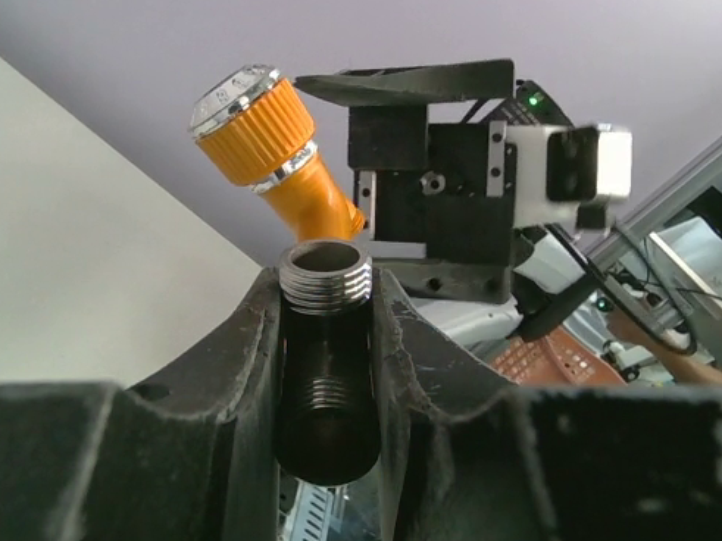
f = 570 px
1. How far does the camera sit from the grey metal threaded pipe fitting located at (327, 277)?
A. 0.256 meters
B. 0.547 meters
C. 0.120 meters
C
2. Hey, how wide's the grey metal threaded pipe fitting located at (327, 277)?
0.020 meters.
